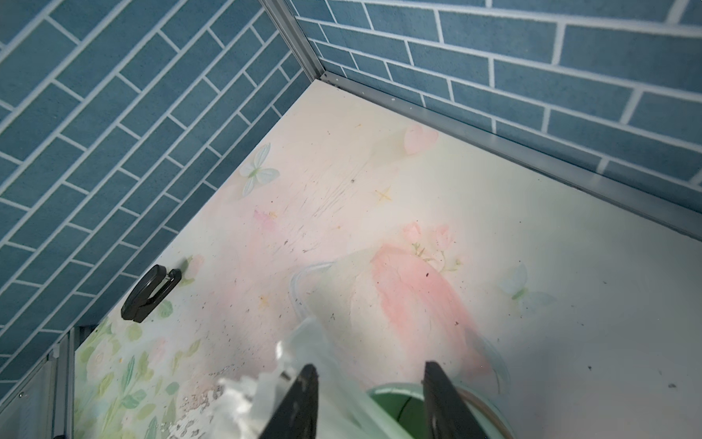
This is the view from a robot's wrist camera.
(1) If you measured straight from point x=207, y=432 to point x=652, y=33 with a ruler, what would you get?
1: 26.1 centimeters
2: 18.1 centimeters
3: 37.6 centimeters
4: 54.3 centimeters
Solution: 4
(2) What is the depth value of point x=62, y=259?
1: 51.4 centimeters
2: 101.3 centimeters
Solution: 1
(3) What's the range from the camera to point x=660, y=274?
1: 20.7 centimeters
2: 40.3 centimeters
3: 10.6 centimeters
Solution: 1
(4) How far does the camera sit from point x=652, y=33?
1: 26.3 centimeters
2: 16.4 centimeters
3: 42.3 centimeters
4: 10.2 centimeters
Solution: 2
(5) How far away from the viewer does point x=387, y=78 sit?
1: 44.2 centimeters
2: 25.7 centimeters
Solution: 1
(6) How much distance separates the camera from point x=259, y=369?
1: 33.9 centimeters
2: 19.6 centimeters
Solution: 1
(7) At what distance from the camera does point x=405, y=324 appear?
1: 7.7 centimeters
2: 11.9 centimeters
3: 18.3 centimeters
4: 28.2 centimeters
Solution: 4
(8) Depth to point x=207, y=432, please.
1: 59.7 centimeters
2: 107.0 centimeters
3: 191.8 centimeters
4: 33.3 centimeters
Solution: 4
